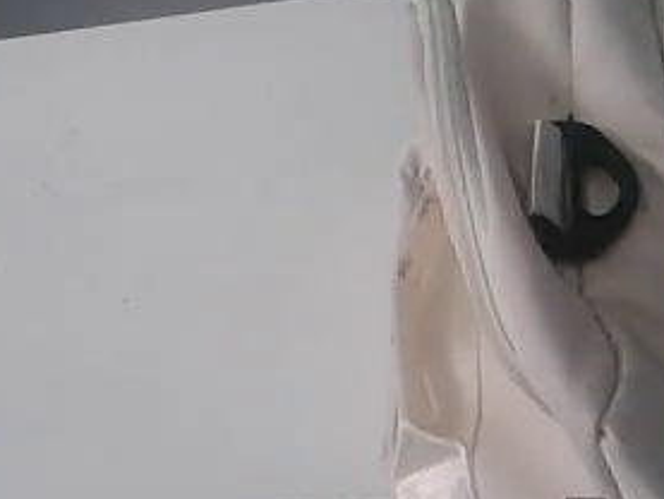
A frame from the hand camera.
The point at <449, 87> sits 0.373 meters from the camera.
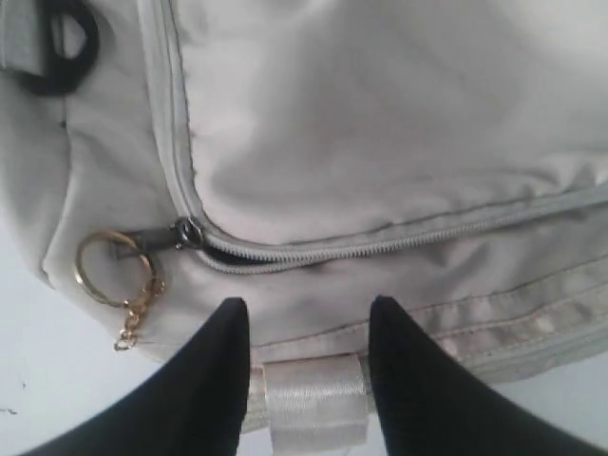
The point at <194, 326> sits 0.169 meters from the camera.
